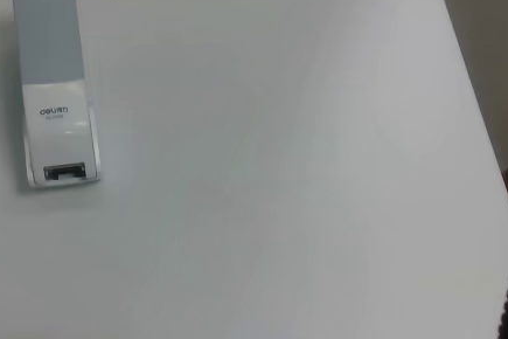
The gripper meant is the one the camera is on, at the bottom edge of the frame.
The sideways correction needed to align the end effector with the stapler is 75 millimetres to the left.
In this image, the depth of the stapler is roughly 401 millimetres.
